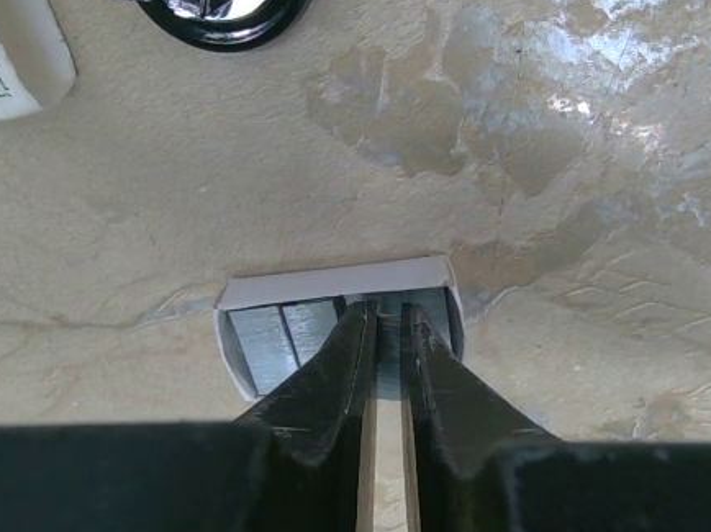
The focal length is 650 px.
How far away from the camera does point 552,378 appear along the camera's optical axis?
0.172m

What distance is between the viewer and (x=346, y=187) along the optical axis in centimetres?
14.6

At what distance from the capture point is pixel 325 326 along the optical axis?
0.154 m

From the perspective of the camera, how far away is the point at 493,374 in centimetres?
17.3

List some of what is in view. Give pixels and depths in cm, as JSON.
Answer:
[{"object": "staples", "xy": [272, 342], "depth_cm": 15.8}]

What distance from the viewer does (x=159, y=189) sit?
5.93 inches

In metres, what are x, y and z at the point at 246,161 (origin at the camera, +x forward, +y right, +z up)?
(0.145, -0.024, 0.023)

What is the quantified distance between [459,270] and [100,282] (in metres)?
0.090

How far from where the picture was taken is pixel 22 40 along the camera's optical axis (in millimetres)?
121

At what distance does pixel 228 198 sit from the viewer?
150mm

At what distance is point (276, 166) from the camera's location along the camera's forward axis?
0.475 feet

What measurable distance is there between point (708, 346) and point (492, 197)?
2.87 inches

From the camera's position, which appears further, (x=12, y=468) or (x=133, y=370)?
(x=133, y=370)

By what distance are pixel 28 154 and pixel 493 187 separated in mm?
105

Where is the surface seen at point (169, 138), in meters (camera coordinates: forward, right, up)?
(0.143, -0.041, 0.028)

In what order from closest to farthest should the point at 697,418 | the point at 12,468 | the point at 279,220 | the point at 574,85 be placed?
the point at 12,468
the point at 574,85
the point at 279,220
the point at 697,418

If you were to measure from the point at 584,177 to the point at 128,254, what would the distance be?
0.360 ft

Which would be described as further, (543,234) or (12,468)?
(543,234)
